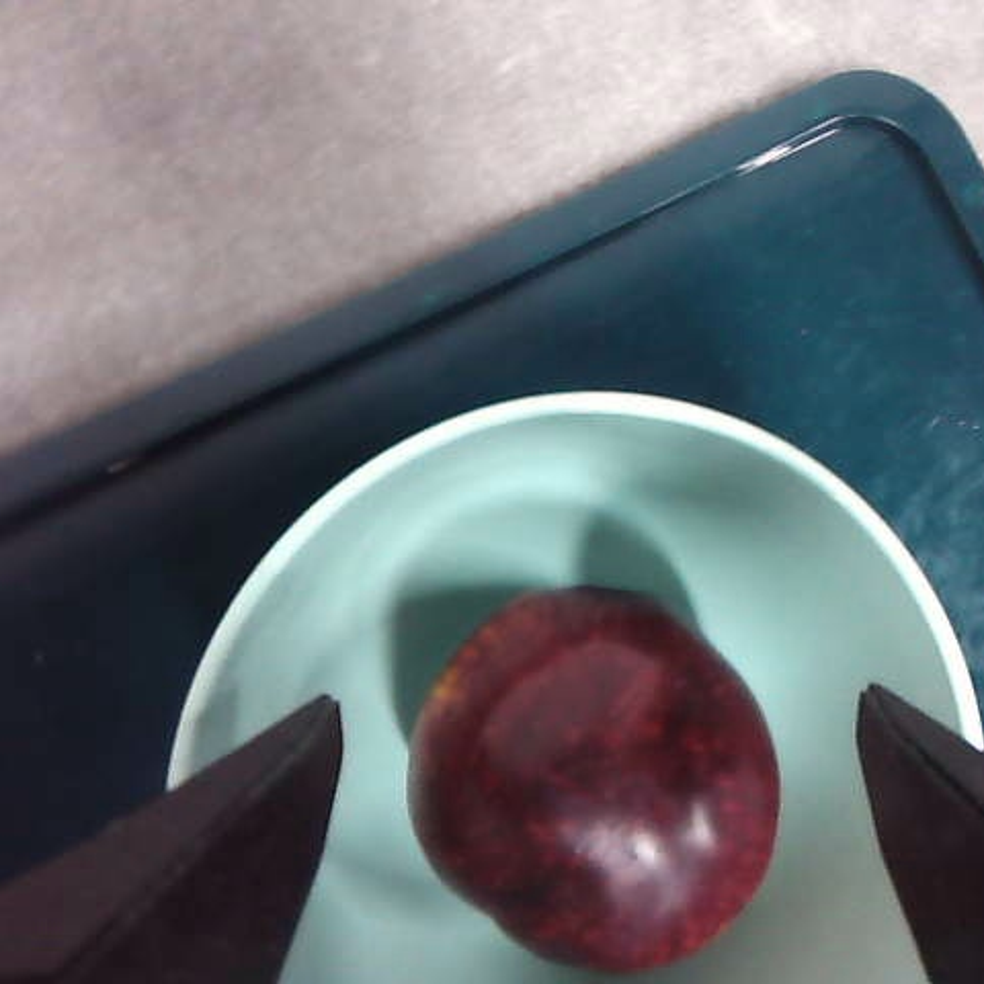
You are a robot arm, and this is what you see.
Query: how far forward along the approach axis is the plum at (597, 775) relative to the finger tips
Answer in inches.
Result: 0.3 in.
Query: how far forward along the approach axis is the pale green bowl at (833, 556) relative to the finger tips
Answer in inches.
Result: 1.7 in.
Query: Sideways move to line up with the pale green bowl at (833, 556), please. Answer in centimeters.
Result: Right: 3.9 cm.
